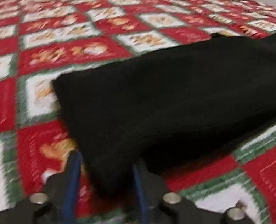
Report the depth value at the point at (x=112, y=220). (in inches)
about 4.4 inches
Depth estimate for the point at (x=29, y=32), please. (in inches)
about 14.4 inches
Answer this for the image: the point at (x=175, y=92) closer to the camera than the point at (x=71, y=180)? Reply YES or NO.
NO
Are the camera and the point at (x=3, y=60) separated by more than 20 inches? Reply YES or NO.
NO
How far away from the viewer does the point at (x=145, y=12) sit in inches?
about 18.3 inches
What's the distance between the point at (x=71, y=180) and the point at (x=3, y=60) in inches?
about 10.2 inches
